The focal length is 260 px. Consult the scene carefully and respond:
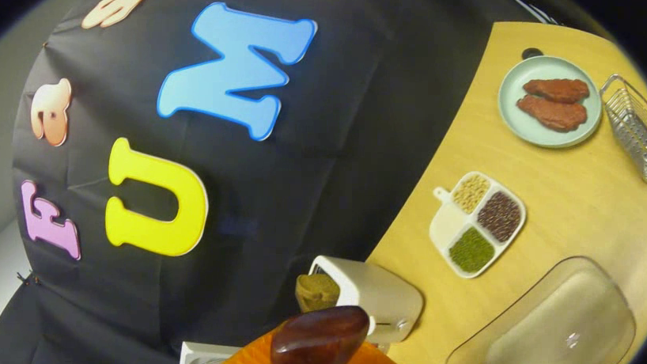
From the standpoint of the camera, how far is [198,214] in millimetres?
566

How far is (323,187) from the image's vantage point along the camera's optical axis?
23.61 inches

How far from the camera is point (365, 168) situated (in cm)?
59.8

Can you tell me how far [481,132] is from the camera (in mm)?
424

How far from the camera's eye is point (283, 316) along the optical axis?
27.83 inches

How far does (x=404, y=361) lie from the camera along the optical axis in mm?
353

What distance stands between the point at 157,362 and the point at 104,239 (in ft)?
2.076

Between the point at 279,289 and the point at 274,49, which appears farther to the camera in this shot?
the point at 279,289

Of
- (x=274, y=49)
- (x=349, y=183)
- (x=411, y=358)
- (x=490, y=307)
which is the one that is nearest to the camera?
(x=490, y=307)

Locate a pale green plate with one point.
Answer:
(546, 128)

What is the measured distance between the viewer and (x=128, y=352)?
0.567m

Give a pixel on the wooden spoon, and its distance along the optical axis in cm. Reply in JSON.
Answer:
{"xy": [313, 354], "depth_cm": 6.0}

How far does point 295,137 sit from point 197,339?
0.835 m

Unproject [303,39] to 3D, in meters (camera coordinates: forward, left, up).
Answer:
(0.483, 0.035, 0.362)

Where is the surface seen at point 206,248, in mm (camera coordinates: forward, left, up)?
(602, 312, -194)

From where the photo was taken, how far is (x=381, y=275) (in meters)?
0.436

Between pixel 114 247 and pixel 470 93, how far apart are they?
3.467 ft

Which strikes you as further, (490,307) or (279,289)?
(279,289)

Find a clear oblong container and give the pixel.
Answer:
(546, 342)

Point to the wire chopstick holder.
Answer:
[637,128]

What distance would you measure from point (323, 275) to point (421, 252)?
0.670ft

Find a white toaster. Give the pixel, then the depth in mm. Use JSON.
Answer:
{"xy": [373, 295], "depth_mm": 341}
